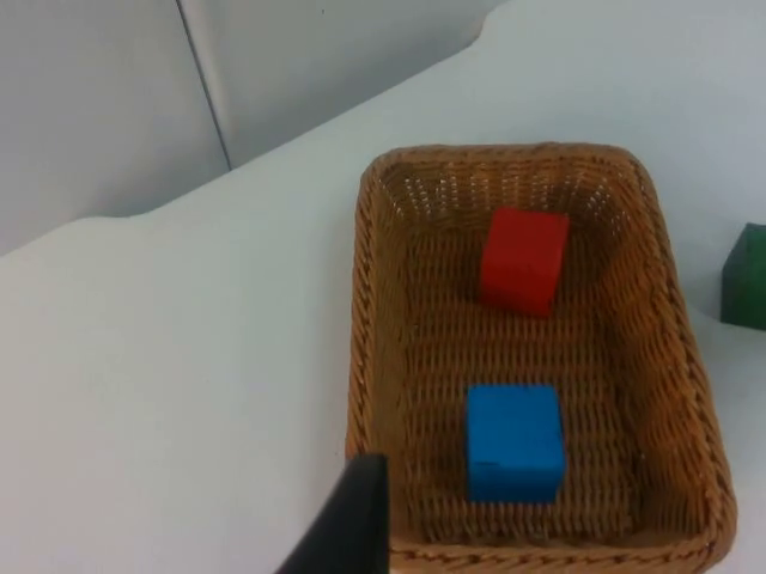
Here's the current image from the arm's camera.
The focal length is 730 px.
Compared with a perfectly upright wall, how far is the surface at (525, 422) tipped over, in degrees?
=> 88°
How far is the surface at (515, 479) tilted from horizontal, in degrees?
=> 88°
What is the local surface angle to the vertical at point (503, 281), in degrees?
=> 1°
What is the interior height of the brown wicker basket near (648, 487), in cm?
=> 5.7 cm
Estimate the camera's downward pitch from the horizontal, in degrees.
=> 54°
